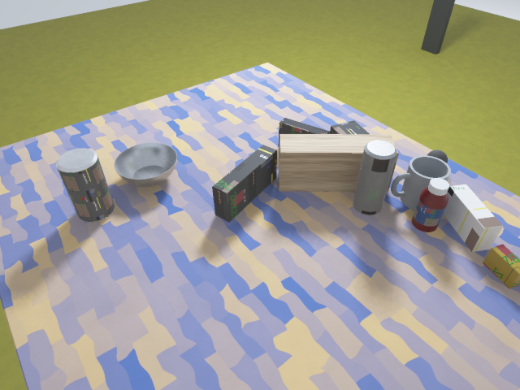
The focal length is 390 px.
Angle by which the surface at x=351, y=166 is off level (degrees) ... 90
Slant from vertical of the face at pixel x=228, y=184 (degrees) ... 89
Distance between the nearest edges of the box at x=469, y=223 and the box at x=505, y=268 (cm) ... 2
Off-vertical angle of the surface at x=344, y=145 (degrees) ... 90
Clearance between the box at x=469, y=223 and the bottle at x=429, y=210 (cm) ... 2
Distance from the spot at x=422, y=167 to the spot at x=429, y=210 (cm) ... 12
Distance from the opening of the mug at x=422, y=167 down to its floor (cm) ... 7
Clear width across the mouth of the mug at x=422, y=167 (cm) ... 6
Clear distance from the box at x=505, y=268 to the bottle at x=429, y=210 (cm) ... 9
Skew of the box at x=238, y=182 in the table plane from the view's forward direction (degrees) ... 35
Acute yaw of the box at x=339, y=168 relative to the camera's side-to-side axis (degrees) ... 1
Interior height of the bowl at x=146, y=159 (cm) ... 4
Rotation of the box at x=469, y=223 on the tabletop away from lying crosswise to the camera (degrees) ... 80
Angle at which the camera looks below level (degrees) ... 42
